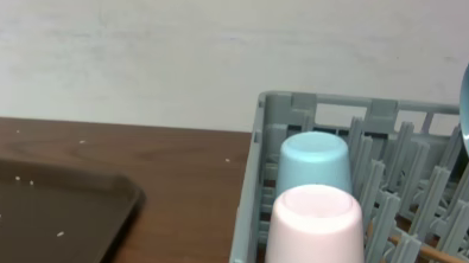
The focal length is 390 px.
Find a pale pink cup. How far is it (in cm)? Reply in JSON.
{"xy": [314, 254], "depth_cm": 23.7}
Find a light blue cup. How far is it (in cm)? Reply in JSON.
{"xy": [314, 162], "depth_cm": 30.6}
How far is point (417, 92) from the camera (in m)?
0.560
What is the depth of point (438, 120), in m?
0.494
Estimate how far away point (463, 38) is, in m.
0.517
